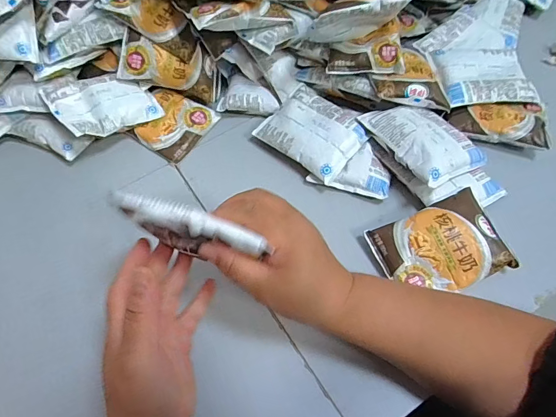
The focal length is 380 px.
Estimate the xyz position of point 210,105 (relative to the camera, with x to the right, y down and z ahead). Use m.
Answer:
(-0.096, -0.147, 0.554)

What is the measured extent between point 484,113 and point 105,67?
1.692 ft

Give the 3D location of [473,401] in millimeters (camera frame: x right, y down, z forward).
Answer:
(156, 154, 294)

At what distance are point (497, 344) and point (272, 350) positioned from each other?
0.199m

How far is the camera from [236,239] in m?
0.283

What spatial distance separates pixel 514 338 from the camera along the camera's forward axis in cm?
29.5

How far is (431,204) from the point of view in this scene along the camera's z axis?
425 mm

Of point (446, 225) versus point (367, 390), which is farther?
point (446, 225)

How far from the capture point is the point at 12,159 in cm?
53.5

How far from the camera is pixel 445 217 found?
397mm

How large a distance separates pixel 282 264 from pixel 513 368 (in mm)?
193

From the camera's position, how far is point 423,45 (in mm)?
537

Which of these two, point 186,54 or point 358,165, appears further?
point 186,54

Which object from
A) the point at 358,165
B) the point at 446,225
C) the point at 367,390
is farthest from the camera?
the point at 358,165

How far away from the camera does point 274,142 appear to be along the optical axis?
489 mm

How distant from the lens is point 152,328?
0.841 feet

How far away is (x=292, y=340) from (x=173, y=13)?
0.430m

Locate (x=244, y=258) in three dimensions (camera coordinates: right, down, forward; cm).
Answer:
(-2.5, 3.9, 29.3)

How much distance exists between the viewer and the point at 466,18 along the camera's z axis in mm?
563

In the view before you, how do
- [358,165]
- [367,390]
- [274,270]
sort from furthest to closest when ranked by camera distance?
1. [358,165]
2. [367,390]
3. [274,270]

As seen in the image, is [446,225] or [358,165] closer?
[446,225]

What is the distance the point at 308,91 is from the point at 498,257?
30.6 cm

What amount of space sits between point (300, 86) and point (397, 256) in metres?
0.265
